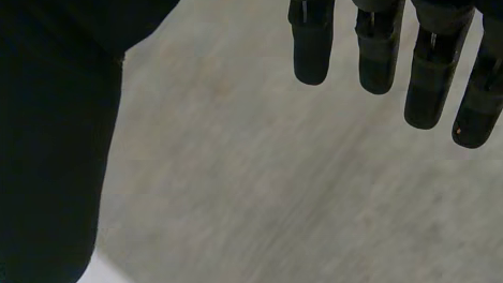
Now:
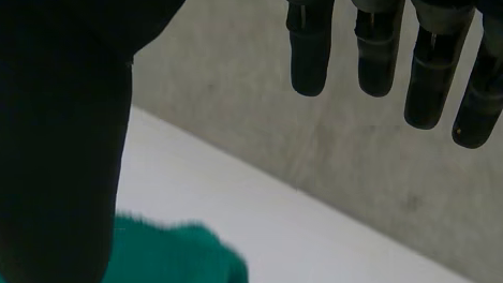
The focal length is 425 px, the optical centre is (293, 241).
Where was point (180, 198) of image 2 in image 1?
out of view
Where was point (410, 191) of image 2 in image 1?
out of view
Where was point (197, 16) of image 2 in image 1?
[158, 173]
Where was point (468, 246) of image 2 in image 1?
out of view
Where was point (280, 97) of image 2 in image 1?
[216, 264]
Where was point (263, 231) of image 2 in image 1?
out of view
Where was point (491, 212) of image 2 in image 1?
out of view
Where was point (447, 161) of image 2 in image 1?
out of view
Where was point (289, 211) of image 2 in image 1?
out of view
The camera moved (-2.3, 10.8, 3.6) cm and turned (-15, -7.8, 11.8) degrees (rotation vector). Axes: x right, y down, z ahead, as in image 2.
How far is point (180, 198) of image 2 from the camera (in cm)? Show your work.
Match in image 1: out of view, so can't triangulate
Depth by eye ≈ 61.6 cm
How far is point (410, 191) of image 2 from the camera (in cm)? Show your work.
Match in image 1: out of view, so can't triangulate
Depth by eye ≈ 68.1 cm
